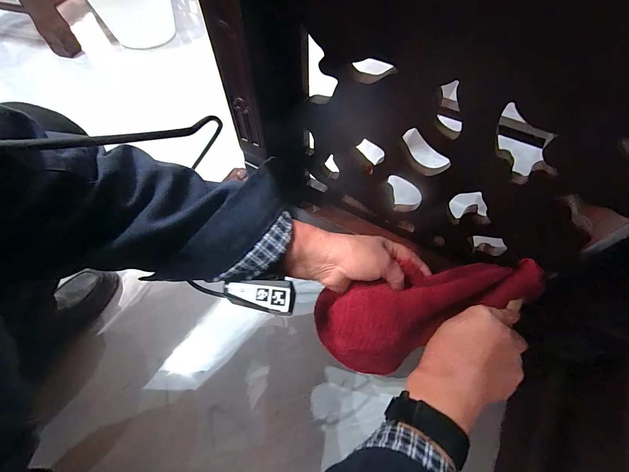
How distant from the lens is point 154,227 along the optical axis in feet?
0.795

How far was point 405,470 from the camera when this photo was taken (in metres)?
0.205

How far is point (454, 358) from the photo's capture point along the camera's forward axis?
0.277m

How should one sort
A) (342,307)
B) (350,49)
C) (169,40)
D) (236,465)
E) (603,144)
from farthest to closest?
(169,40)
(236,465)
(342,307)
(350,49)
(603,144)

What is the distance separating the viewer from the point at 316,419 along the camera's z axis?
489mm

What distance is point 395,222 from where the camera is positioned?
16.92 inches

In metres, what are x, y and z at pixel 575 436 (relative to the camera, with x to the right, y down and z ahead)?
(0.316, 0.243, 0.363)

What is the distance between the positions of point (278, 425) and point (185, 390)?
0.172 metres

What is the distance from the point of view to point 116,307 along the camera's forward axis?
58.7cm

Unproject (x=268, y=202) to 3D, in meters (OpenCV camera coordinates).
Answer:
(-0.043, -0.032, 0.283)

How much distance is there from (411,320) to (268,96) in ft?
0.982

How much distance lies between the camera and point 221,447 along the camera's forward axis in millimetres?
481

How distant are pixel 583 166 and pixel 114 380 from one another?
0.704 metres

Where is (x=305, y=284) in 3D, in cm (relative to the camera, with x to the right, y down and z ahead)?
(-1.8, 9.8, 60.3)

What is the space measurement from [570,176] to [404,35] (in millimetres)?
191

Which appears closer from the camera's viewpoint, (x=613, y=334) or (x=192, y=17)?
(x=613, y=334)

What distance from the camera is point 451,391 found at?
254 mm

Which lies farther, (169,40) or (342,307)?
(169,40)

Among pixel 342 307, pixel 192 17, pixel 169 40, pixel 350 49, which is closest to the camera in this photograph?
pixel 350 49

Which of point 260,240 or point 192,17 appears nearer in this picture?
point 260,240

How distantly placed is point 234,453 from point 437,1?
0.625 metres

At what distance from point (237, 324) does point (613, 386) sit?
0.533m

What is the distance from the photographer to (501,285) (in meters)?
0.383
